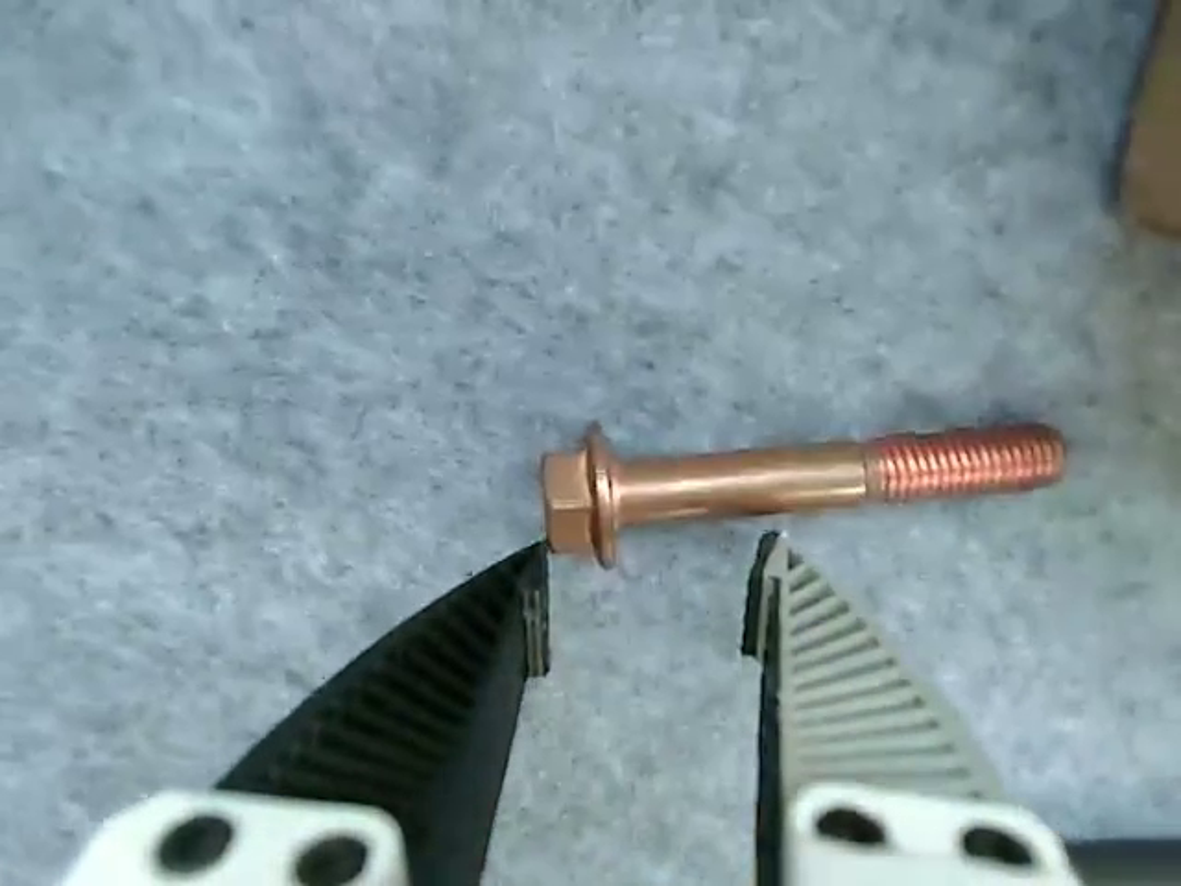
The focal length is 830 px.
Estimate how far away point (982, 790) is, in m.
0.079
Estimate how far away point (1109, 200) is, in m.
0.103
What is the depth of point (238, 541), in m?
0.126
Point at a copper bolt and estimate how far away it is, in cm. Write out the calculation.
Location: (794, 480)
Endpoints: (543, 497), (984, 493)
Apparent size = √((984 − 543)² + (497 − 493)²) = 441 px
Real size ≈ 6.1 cm
Distance from the camera = focal length × real size / apparent size = 830 × 6.1 / 441 = 11.5 cm
